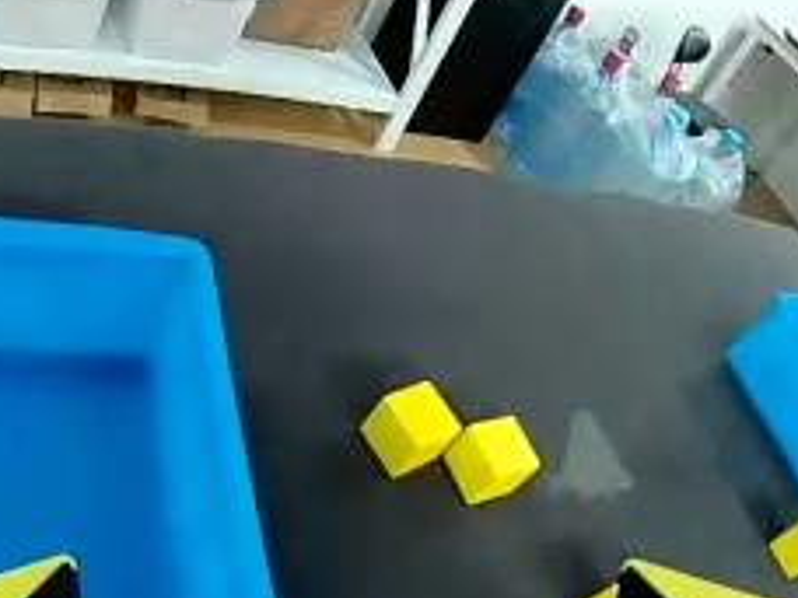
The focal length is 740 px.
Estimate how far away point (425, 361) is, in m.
0.401
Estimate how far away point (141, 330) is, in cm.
31.8
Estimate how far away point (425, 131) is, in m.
2.014
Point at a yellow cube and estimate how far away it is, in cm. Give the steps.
Location: (407, 428)
Opposite edges: (376, 450), (446, 403)
Size in the image = sqrt((446 - 376)^2 + (450 - 403)^2) = 84 px
Actual size: about 3.9 cm
Distance from the camera = focal length * actual size / size in the image = 740 * 3.9 / 84 = 34.4 cm
